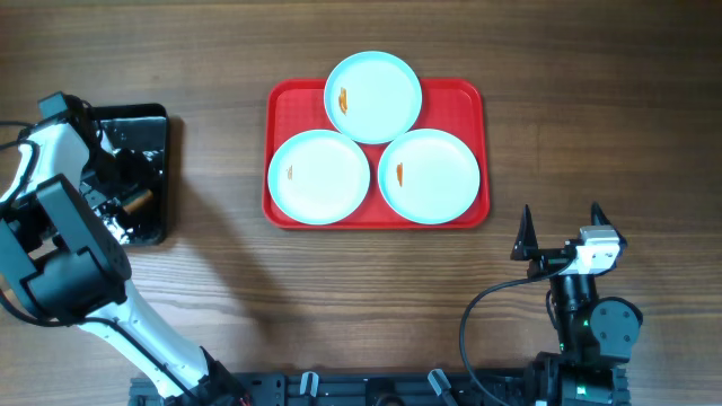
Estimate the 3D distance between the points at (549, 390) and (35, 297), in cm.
58.6
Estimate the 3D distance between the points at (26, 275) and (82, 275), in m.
0.05
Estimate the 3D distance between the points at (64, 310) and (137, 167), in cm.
37.9
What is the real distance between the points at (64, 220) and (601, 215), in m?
0.66
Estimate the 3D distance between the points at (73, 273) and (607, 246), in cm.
65.3
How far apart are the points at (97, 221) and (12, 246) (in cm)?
7.6
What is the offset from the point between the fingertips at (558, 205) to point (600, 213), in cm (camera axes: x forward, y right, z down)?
-2.1, 5.1, 1.1
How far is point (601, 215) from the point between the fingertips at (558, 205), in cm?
5.8
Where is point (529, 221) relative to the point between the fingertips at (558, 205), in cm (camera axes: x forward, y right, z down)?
-2.7, -5.1, 2.2
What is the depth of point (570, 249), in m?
0.69
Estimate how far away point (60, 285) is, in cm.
50.1
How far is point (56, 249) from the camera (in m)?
0.52
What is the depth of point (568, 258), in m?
0.68
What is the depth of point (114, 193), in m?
0.83
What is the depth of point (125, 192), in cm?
83.9
